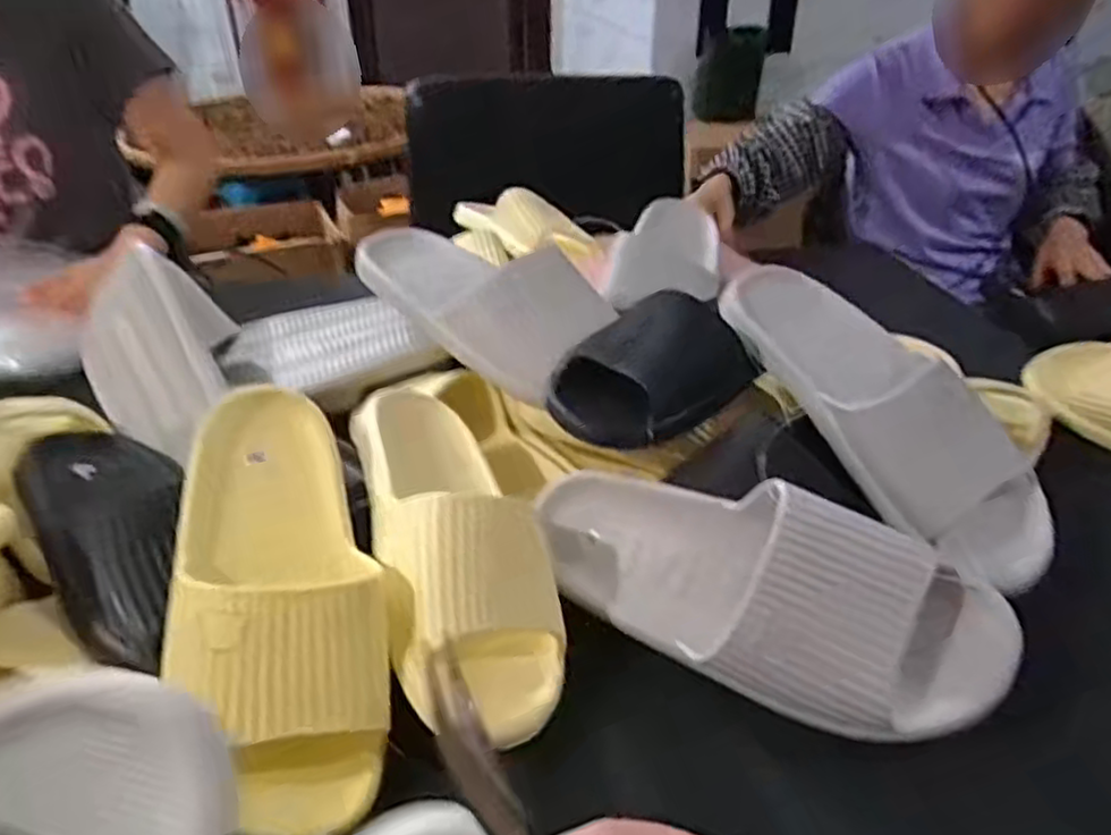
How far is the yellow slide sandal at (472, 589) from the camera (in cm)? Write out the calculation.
Edge pixels: (433, 396), (497, 748)
True size: about 20.8 cm
Apparent size = sqrt((497 - 433)^2 + (748 - 396)^2) = 358 px
Focal length: about 770 px
Depth = focal length * true size / apparent size = 770 * 20.8 / 358 = 44.7 cm
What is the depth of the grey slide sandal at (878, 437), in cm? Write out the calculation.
Edge pixels: (775, 265), (1030, 587)
True size: about 27.7 cm
Apparent size = sqrt((1030 - 775)^2 + (587 - 265)^2) = 411 px
Depth = focal length * true size / apparent size = 770 * 27.7 / 411 = 51.9 cm
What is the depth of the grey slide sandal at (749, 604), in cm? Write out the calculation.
Edge pixels: (538, 496), (1006, 697)
True size: about 28.8 cm
Apparent size = sqrt((1006 - 538)^2 + (697 - 496)^2) = 509 px
Depth = focal length * true size / apparent size = 770 * 28.8 / 509 = 43.6 cm
